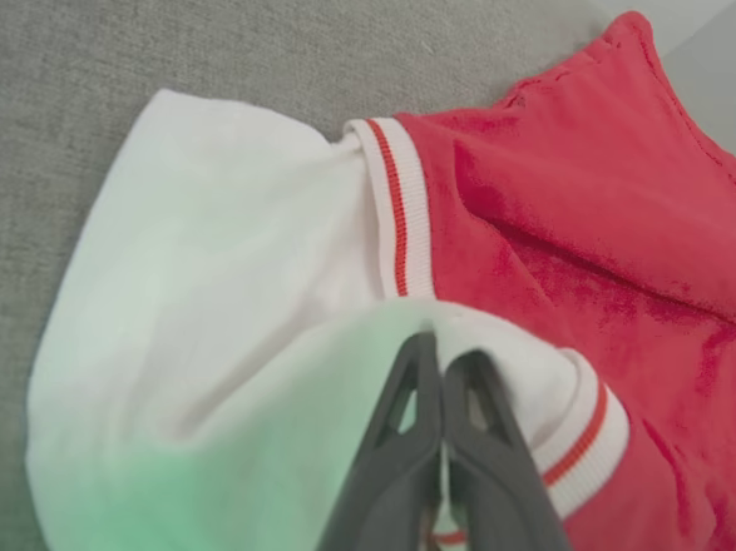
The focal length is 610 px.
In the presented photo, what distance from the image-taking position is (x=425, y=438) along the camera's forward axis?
0.258ft

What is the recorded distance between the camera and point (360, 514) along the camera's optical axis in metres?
0.069

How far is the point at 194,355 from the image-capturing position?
12.3cm

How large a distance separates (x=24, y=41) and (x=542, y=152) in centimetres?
16.1

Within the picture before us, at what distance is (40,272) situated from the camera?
0.392 feet

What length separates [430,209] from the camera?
0.552 feet

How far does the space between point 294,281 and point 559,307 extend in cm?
10.2

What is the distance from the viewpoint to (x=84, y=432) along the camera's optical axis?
0.111m

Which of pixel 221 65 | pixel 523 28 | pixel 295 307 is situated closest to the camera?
pixel 295 307

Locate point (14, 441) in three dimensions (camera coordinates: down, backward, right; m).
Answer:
(0.027, -0.107, -0.058)

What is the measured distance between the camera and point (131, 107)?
0.144m

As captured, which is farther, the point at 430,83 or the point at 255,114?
the point at 430,83

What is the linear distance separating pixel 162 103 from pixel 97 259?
0.139 ft

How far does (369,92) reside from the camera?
0.627 ft

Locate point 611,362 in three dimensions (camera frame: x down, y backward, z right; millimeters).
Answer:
(31, -206, 85)

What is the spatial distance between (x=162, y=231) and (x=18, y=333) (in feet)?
0.107

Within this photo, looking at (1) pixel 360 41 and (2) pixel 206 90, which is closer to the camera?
(2) pixel 206 90

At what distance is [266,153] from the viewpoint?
6.00 inches

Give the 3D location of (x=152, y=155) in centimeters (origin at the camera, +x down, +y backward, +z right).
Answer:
(-2.5, -13.9, -4.5)

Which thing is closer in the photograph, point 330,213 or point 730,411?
point 330,213

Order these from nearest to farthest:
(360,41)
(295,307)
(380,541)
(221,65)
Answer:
(380,541)
(295,307)
(221,65)
(360,41)

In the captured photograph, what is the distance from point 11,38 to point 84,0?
0.83 inches

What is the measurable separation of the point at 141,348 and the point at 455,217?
9.3cm
